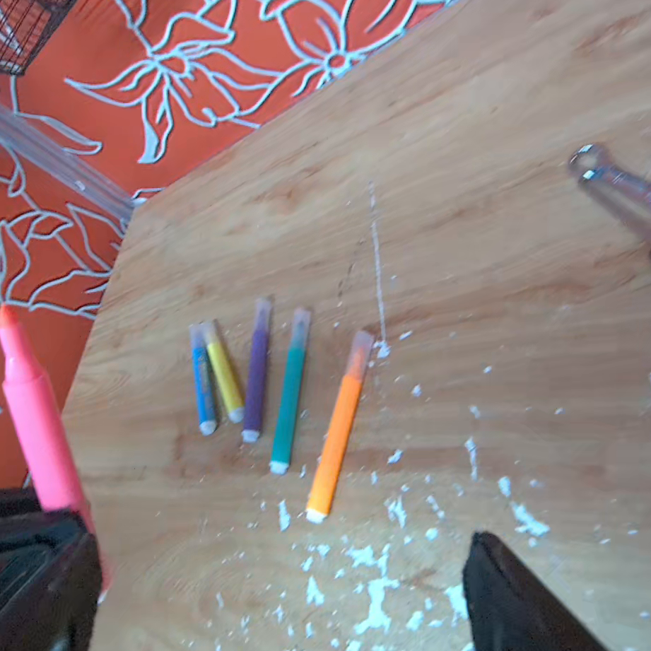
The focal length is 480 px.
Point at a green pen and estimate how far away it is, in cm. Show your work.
Location: (283, 444)
Endpoints: (278, 473), (304, 309)
Size in the image = sqrt((304 - 278)**2 + (473 - 309)**2) = 166 px
Real size ~ 13.5 cm
Distance from the camera = focal length * real size / size in the image = 480 * 13.5 / 166 = 39.0 cm
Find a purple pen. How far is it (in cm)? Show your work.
Location: (254, 396)
Endpoints: (250, 442), (264, 298)
Size in the image = sqrt((264 - 250)**2 + (442 - 298)**2) = 145 px
Real size ~ 13.7 cm
Distance from the camera = focal length * real size / size in the image = 480 * 13.7 / 145 = 45.4 cm
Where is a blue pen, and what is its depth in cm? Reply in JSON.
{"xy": [198, 331], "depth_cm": 54.2}
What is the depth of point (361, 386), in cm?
36.4
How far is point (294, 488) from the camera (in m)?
0.366
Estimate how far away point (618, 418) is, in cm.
24.6
